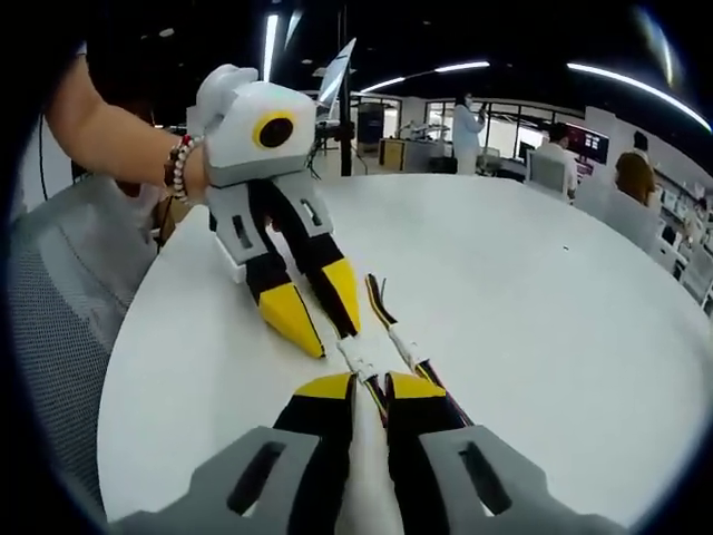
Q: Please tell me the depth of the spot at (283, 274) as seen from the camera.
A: 5.2 inches.
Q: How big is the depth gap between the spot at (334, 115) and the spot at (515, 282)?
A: 11.1 inches.
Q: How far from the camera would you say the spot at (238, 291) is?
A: 7.4 inches.
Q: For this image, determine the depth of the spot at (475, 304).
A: 7.1 inches.
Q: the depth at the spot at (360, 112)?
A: 194.2 inches.
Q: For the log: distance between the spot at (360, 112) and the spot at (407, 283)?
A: 244.1 inches.
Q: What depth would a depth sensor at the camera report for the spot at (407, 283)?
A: 8.0 inches.
